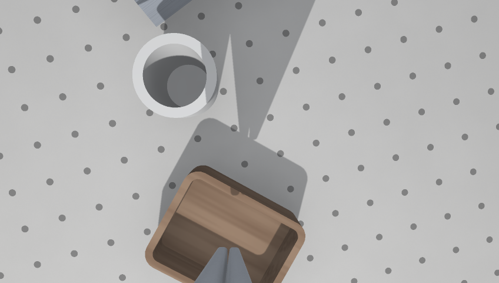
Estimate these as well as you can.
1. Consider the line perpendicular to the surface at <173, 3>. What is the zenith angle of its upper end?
90 degrees
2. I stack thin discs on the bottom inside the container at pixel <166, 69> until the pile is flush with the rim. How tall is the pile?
1.8 inches
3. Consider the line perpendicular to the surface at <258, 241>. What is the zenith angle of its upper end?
0 degrees
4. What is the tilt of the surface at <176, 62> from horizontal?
87 degrees
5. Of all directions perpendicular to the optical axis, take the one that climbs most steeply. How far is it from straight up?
86 degrees
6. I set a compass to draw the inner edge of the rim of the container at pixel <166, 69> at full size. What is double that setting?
1.2 inches
